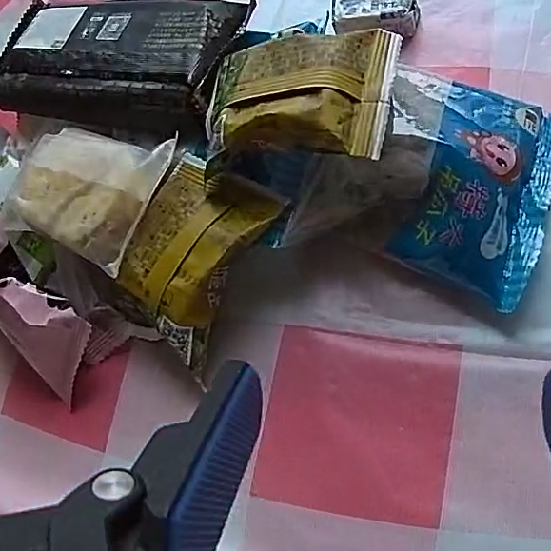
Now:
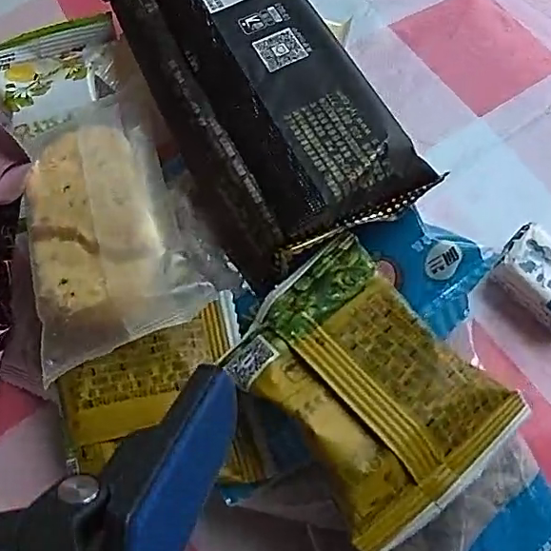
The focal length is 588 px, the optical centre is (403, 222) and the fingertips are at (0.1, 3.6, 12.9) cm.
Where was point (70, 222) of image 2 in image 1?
[64, 195]
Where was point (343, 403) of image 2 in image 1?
[276, 95]
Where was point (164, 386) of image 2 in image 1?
[184, 219]
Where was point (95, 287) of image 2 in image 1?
[105, 196]
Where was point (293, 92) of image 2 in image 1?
[137, 34]
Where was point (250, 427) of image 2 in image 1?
[252, 189]
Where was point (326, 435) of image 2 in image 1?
[279, 111]
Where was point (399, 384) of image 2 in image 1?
[300, 63]
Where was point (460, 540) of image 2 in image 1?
[428, 125]
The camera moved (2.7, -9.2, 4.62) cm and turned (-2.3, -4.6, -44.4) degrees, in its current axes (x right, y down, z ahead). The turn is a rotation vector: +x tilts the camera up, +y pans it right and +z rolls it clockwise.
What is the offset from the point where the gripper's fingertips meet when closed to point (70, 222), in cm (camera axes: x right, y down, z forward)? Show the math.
In image 1: (64, 195)
Lens distortion: too large to triangulate
Estimated depth ~ 14.1 cm
Right of the camera ~ -9.0 cm
Down from the camera ~ 0.0 cm
From the fingertips = (right, down, depth) - fingertips = (-9.0, 0.0, 14.1) - (0.1, 3.6, 12.9) = (-9.1, -3.6, 1.2) cm
If I closed now, would that point be between the fingertips? no
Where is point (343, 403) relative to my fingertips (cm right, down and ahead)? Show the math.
In image 1: (276, 95)
Lens distortion: small
Without the rotation = (276, 95) rotated by (2.3, 4.6, 44.4) degrees = (453, 37)
Shift in y = 37 - 403 = -366 px
Pixels from centre = 37 - 222 = -185 px
Depth = (focal length * move down - pixels from centre * move ahead) / shift = (588 * (-9.2) - (-185) * 4.62) / (-366) = (-5409.6 - (-854.7)) / (-366) = -4554.9 / (-366) = 12.4 cm
Right of the camera ~ -1.3 cm
Down from the camera ~ 4.0 cm
From the fingertips = (right, down, depth) - fingertips = (-1.3, 4.0, 12.4) - (0.1, 3.6, 12.9) = (-1.4, 0.4, -0.5) cm
If I closed now, would that point be between the fingertips? yes
